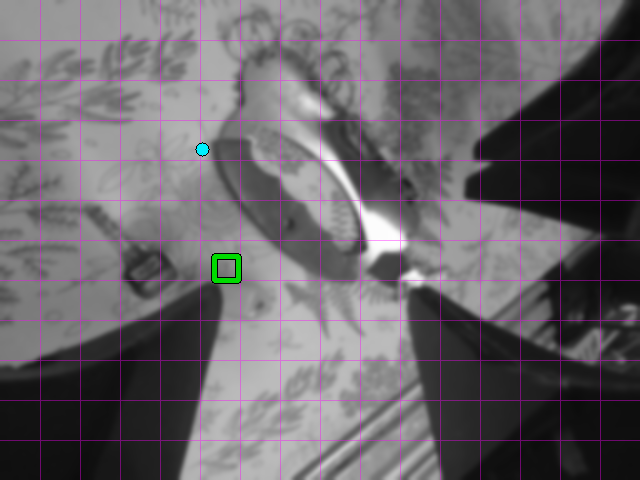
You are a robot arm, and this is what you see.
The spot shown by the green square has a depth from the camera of twenty-two centimetres.
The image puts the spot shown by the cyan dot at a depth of twenty centimetres.
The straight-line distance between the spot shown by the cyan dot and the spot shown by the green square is seven centimetres.
